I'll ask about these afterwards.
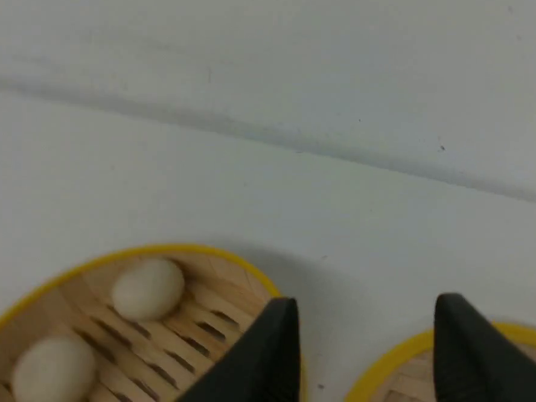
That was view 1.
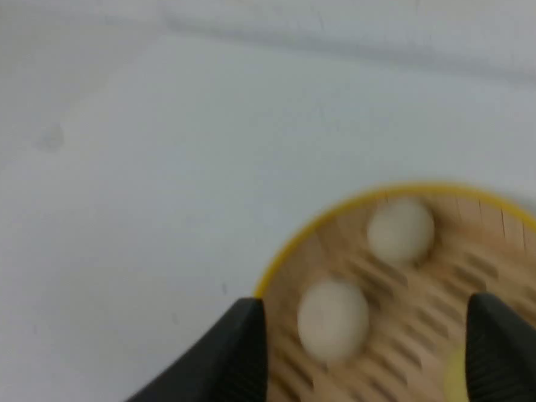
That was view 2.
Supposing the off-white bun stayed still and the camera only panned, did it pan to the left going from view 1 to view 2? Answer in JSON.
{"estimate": "yes"}
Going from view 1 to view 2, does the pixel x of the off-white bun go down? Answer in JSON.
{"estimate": "no"}
